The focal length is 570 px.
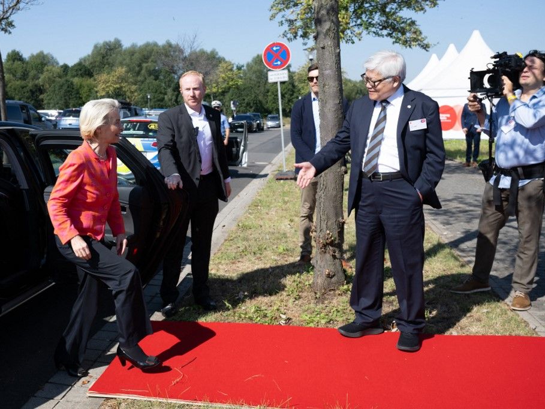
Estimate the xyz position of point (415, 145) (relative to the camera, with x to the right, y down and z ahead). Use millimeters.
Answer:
(978, -403, 3896)

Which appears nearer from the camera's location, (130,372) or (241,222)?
(130,372)

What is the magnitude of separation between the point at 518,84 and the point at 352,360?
2.75 meters

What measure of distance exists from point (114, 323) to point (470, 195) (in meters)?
9.07

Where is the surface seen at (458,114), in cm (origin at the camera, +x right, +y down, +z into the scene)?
(930, -450, 2851)

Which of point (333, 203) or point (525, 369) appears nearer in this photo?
point (525, 369)

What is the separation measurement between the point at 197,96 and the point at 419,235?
2054mm

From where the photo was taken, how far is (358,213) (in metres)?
4.24

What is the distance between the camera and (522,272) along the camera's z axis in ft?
16.3

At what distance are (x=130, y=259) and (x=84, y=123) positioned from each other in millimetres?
1312

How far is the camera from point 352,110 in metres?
4.20

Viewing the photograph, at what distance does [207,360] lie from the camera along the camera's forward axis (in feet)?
13.0

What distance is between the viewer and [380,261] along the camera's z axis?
4263 millimetres

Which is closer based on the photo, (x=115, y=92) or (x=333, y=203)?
(x=333, y=203)

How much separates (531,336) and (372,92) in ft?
7.27

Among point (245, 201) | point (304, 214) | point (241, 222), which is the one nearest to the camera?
point (304, 214)

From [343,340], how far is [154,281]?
237cm

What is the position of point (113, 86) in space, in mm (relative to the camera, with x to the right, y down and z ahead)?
(-21768, -16162, 76877)

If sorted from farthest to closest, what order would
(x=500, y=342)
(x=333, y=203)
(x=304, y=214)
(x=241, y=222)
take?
(x=241, y=222) → (x=304, y=214) → (x=333, y=203) → (x=500, y=342)

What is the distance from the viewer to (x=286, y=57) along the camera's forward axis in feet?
44.7

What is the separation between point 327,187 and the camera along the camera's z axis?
207 inches

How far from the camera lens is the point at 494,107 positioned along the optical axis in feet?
16.8

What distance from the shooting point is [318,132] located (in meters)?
6.13
